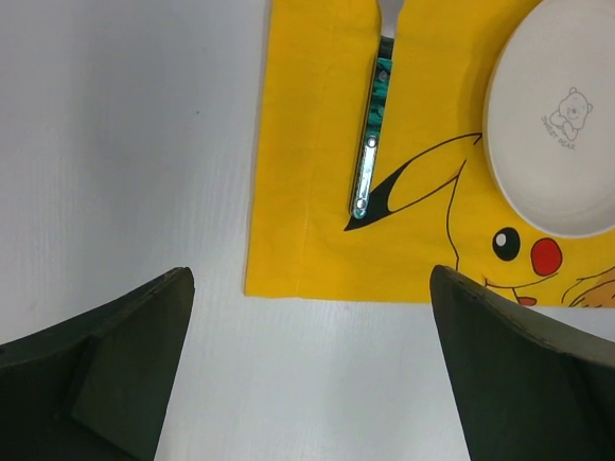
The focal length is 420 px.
(1) What depth does the camera see the point at (80,445) at?
Solution: 8.0 centimeters
(2) what is distance of the point at (229,196) to the camera
Solution: 29.1 centimeters
(3) How far into the scene is the point at (88,215), counting from the camera?
Solution: 27.0 centimeters
(4) What's the depth of the point at (519,100) in this frame?
Solution: 33.0 centimeters
(5) By how much does the camera's distance to the point at (600,277) exceed its distance to the point at (165,110)?
Solution: 12.4 centimeters
(6) Are the camera and the point at (590,70) separated by more than 70 centimeters?
Solution: no
